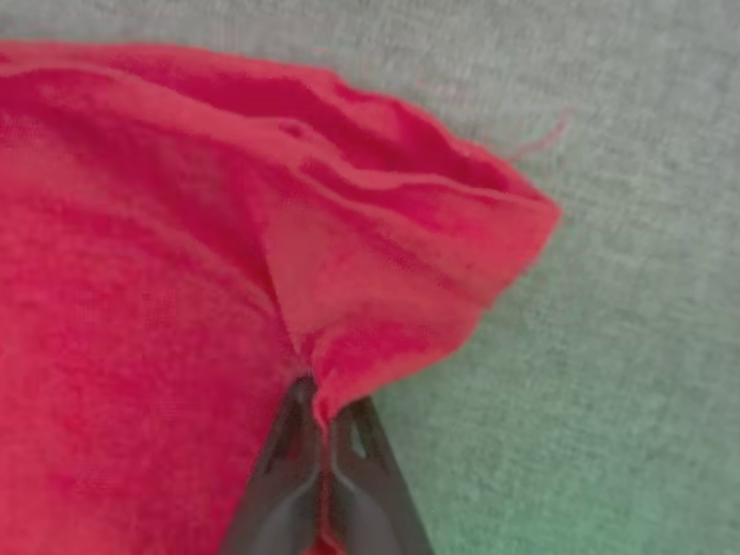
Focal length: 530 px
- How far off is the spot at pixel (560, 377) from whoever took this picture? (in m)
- approximately 0.104 m
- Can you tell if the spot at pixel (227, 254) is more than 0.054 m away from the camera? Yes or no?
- yes
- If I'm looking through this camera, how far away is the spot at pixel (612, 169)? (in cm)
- approximately 10.7 cm
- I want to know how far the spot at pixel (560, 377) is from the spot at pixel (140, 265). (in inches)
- approximately 3.1 in
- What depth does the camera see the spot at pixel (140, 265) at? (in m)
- approximately 0.088 m
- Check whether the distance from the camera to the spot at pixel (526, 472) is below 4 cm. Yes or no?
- no
